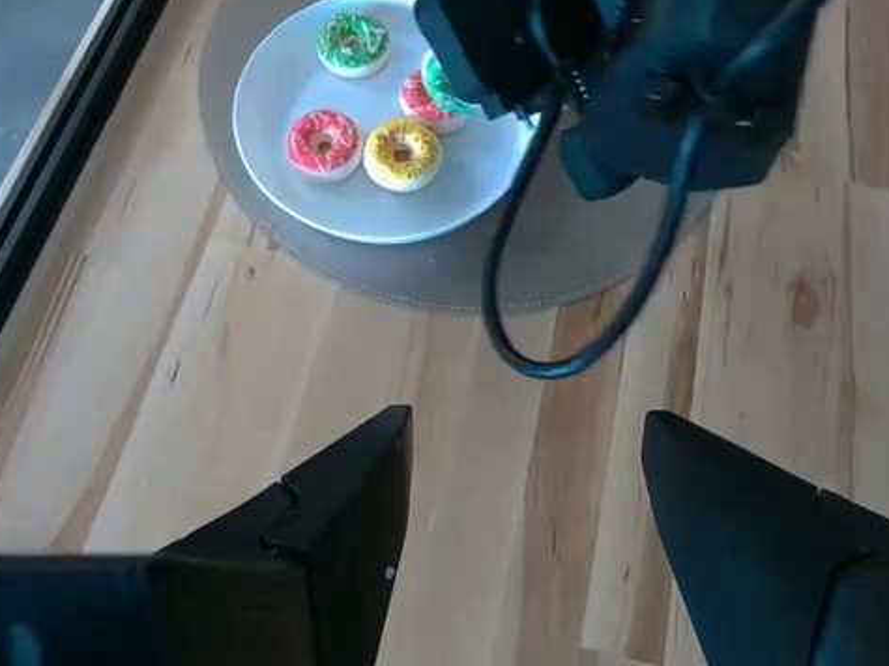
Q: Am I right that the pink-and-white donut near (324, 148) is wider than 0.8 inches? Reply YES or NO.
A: YES
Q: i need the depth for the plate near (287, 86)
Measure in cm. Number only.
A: 41.9
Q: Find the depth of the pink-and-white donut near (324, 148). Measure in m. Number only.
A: 0.396
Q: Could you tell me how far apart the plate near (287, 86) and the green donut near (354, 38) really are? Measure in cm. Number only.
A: 5.8
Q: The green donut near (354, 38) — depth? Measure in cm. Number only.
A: 42.0
